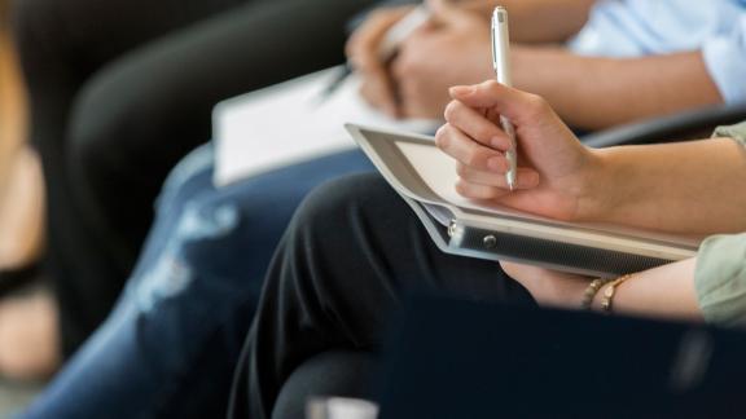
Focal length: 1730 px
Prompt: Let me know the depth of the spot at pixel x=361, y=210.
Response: approximately 4.3 ft

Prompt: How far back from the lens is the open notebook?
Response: approximately 3.9 ft

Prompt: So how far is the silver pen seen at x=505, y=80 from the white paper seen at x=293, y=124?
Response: approximately 1.7 ft

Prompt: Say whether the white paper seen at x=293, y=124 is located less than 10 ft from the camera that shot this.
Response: yes

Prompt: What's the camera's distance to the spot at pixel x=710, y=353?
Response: approximately 3.1 ft

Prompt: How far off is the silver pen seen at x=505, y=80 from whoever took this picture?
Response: approximately 4.0 ft

